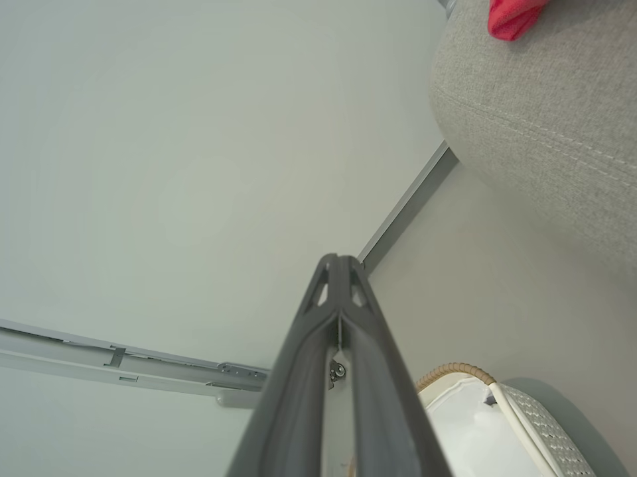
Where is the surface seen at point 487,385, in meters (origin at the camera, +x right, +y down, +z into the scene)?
(0.182, 0.158, 0.341)

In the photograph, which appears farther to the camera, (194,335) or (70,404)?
(194,335)

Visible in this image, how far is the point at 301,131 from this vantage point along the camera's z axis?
1.952 feet

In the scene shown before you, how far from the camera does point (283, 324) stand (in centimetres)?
85.8

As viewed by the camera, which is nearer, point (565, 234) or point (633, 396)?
point (565, 234)

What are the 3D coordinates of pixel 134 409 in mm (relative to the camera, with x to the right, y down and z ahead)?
(-375, 350, 662)

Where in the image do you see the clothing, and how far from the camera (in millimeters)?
(511, 19), 193 millimeters

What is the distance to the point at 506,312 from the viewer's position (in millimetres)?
501

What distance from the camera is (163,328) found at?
2.594 feet

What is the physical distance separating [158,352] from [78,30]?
27.44 inches

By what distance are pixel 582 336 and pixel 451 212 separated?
0.33 m

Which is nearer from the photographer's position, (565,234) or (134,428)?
(565,234)

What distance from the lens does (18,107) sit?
1.597ft

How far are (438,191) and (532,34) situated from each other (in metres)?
0.54

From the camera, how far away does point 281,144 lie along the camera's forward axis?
601 mm

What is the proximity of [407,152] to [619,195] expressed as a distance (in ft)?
1.71

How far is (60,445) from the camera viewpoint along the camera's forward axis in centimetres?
55.5

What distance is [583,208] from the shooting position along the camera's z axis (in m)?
0.18
